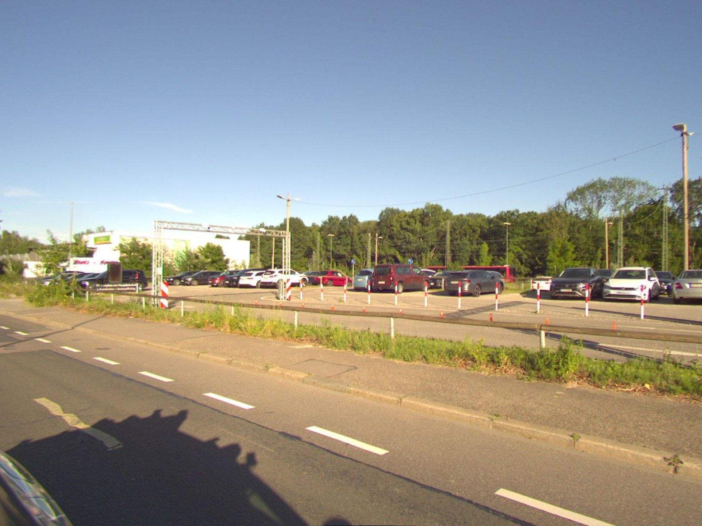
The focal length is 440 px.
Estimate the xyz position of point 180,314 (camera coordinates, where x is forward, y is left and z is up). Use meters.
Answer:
(14.98, 5.71, -1.69)

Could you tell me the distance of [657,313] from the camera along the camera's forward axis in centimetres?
1401

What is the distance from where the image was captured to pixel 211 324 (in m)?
12.9

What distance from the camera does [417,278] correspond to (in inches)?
1126

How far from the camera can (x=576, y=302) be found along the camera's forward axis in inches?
724

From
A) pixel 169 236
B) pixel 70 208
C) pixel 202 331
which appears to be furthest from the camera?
pixel 169 236

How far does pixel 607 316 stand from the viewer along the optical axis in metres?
13.4

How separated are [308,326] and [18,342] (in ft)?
22.5

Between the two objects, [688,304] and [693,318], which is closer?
[693,318]

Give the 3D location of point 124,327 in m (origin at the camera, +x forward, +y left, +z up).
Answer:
(13.70, 6.92, -1.91)

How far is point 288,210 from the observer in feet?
135

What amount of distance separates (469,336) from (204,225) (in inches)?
530

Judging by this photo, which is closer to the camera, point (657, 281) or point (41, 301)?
point (657, 281)

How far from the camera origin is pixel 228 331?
11.8m

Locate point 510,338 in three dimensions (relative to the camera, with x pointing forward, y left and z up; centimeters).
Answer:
(943, -350, -160)

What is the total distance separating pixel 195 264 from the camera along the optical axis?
57.7 m

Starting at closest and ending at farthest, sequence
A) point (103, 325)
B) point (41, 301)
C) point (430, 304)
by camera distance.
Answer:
point (103, 325)
point (430, 304)
point (41, 301)

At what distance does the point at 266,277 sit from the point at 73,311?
16769 mm

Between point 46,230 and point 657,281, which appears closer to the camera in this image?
point 657,281

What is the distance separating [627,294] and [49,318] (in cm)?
2330

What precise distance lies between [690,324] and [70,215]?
51855 millimetres

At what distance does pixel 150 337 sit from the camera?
11.3 metres

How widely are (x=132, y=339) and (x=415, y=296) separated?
16.1 meters
